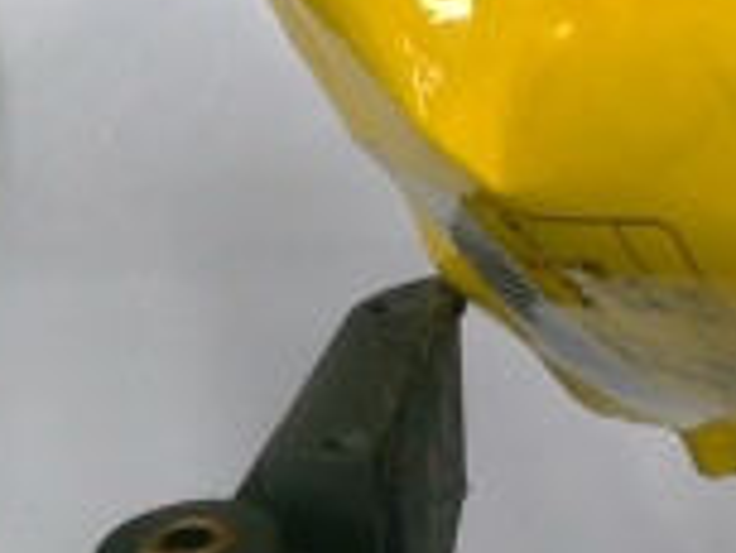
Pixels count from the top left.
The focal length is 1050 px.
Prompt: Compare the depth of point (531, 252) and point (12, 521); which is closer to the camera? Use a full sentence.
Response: Comparing point (531, 252) and point (12, 521), the smaller distance from the camera belongs to point (531, 252).

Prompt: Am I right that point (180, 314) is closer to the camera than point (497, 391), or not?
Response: No

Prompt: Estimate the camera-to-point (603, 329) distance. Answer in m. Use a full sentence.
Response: Point (603, 329) has a depth from the camera of 0.070 meters.

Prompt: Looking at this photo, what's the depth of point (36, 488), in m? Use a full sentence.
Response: The distance from the camera to point (36, 488) is 0.207 meters.

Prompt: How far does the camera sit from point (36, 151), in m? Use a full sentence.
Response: Point (36, 151) lies at roughly 0.269 meters from the camera.

